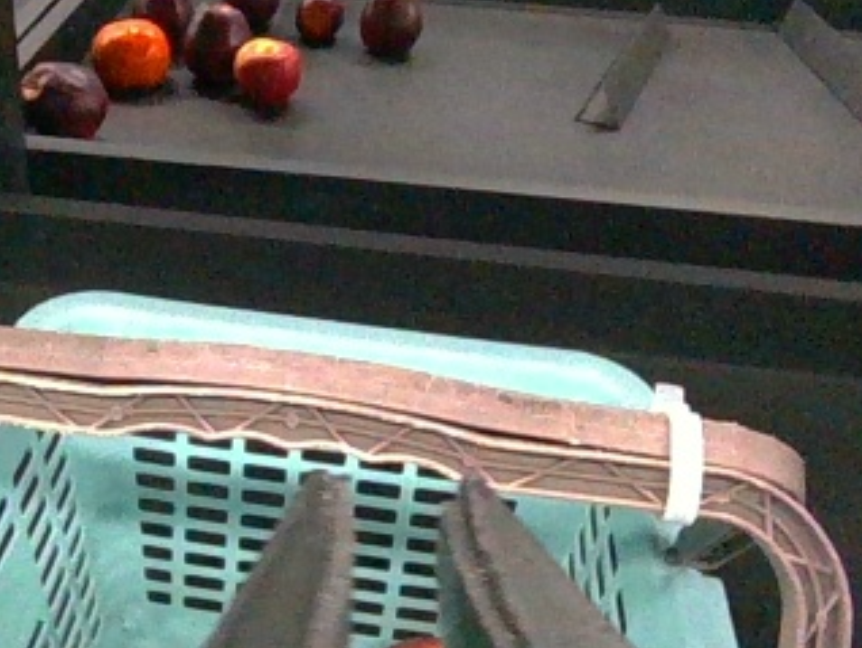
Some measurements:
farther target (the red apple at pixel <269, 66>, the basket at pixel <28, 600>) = The red apple
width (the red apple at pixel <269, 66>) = 2.9 inches
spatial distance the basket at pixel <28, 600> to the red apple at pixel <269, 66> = 31.8 inches
